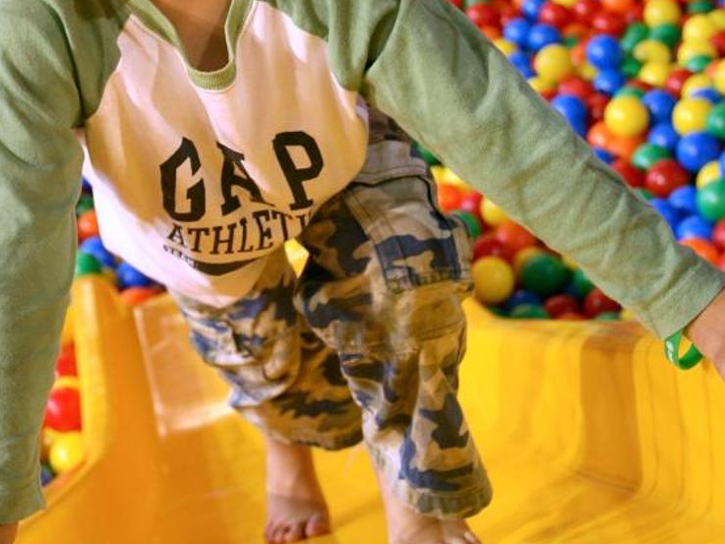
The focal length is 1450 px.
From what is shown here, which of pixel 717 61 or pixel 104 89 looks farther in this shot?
pixel 717 61

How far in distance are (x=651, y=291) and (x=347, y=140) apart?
11.5 inches

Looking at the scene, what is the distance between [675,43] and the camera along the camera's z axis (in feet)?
10.1

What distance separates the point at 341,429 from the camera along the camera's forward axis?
1.58 meters

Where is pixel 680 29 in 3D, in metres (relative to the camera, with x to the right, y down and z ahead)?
(0.66, -0.51, 3.07)

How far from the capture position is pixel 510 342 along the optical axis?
1.72 meters

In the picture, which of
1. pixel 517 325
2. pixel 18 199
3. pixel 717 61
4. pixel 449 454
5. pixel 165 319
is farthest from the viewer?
pixel 717 61

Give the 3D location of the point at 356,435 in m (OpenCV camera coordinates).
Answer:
(-0.01, 0.17, 1.60)

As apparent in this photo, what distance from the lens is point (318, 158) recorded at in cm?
125

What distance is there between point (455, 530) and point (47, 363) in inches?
19.1

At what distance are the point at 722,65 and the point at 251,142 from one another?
1709mm

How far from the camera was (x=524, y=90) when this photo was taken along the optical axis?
1.14m

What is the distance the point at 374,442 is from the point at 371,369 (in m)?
0.08

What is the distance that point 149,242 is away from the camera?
132cm

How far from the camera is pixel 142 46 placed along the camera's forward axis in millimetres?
1153

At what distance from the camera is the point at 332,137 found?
1242 millimetres

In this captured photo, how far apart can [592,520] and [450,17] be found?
1.64 ft

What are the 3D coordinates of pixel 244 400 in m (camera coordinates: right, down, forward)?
(-0.13, 0.14, 1.56)

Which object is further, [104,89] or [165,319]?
[165,319]

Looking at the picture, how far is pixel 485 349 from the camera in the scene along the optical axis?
1.80 metres

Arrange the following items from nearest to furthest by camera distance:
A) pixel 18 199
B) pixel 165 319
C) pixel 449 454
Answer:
pixel 18 199, pixel 449 454, pixel 165 319

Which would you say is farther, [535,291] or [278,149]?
[535,291]

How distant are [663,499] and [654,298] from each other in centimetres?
28
